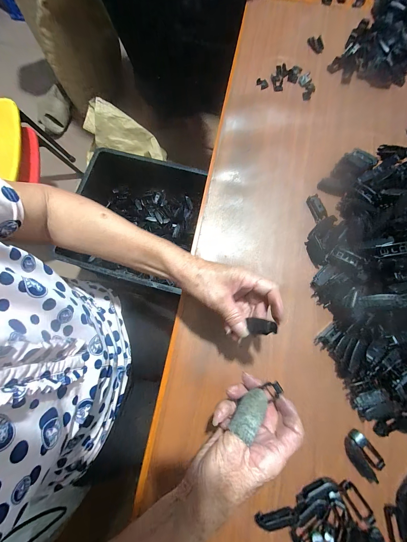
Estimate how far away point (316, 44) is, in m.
0.494
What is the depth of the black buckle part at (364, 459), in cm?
31.0
